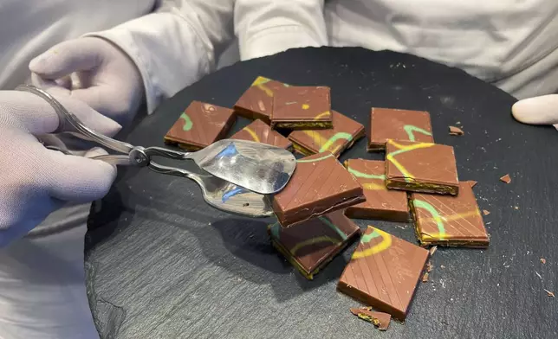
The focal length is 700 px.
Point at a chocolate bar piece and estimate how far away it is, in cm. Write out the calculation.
Location: (314, 240)
Edges: (279, 251), (360, 228)
Size in pixels = sqrt((360 - 279)**2 + (251 - 228)**2) = 84 px
Real size ~ 5.3 cm
Depth = focal length * real size / size in pixels = 700 * 5.3 / 84 = 44.2 cm
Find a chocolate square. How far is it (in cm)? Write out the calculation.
Location: (384, 272)
Edges: (376, 309), (392, 235)
Size in pixels = sqrt((392 - 376)**2 + (309 - 235)**2) = 76 px
Real size ~ 4.6 cm
Depth = focal length * real size / size in pixels = 700 * 4.6 / 76 = 42.4 cm
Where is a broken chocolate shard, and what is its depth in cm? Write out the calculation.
Location: (373, 316)
Edges: (350, 309), (388, 323)
Size in pixels = sqrt((388 - 350)**2 + (323 - 309)**2) = 40 px
Real size ~ 2.4 cm
Depth = focal length * real size / size in pixels = 700 * 2.4 / 40 = 42.0 cm
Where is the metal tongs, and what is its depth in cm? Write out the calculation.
Location: (218, 160)
Edges: (18, 90), (283, 186)
Size in pixels = sqrt((283 - 18)**2 + (186 - 90)**2) = 282 px
Real size ~ 17.8 cm
Depth = focal length * real size / size in pixels = 700 * 17.8 / 282 = 44.2 cm
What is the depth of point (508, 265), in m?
0.440
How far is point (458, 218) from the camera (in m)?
0.456
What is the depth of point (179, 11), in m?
0.618
